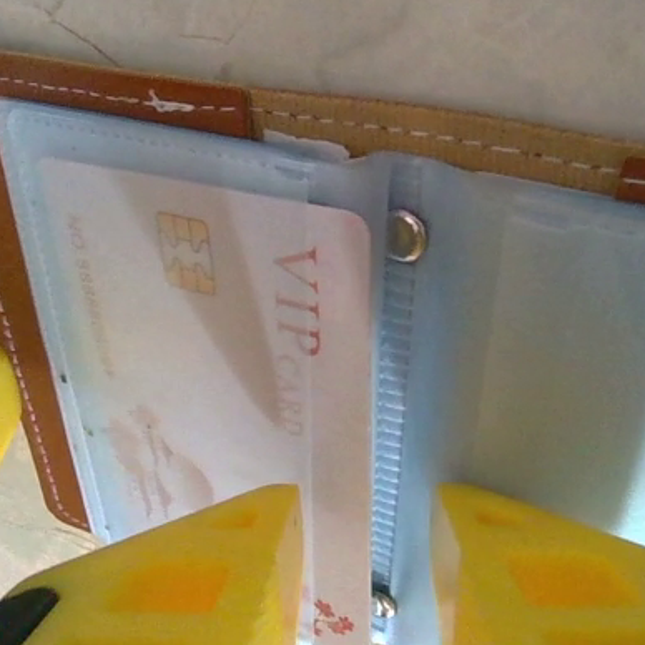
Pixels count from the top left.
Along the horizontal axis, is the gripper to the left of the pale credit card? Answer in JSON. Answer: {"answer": false}
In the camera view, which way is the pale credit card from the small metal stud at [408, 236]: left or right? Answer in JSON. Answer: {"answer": "left"}
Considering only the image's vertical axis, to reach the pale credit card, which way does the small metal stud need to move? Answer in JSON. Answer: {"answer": "down"}
